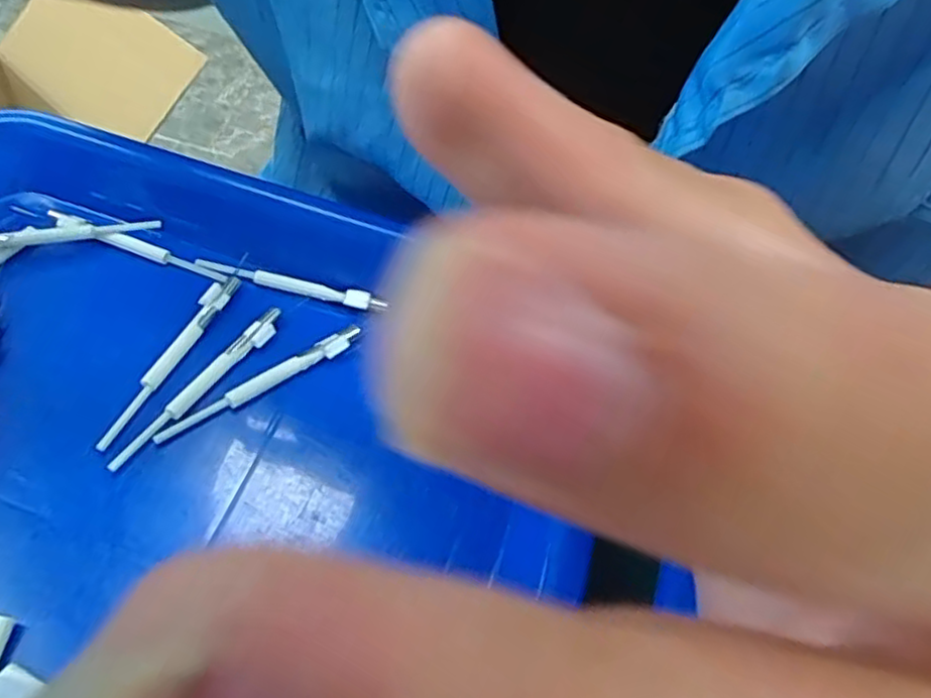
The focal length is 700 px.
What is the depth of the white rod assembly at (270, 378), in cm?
21.6
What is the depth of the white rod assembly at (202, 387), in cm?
21.2
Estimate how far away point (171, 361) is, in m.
0.216
